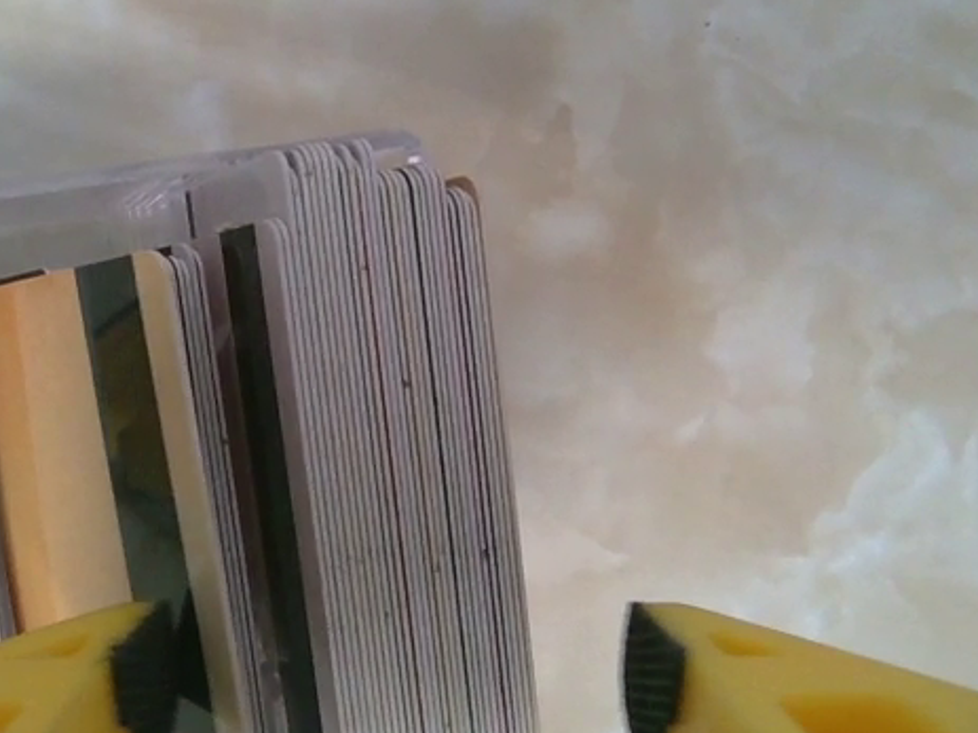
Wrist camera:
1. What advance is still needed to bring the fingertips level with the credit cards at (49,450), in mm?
24
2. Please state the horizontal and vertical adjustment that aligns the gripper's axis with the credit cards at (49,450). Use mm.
left: 47, up: 10
